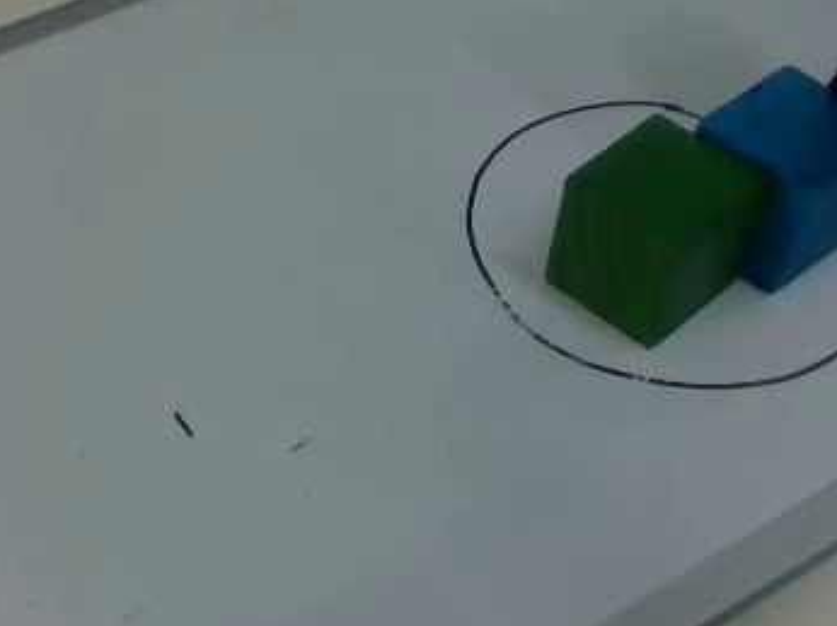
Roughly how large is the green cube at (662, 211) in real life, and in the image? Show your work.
Physical size: about 6.6 cm
Edge pixels: (603, 317), (701, 142)
Size in the image = sqrt((701 - 603)^2 + (317 - 142)^2) = 201 px
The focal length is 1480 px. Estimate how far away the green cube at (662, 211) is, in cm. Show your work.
Depth = focal length * physical size / size in the image = 1480 * 6.6 / 201 = 48.6 cm
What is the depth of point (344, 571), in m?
0.46
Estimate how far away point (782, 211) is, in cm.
50.4
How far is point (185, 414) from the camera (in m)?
0.50
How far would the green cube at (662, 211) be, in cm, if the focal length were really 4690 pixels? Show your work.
Depth = focal length * physical size / size in the image = 4690 * 6.6 / 201 = 154.0 cm
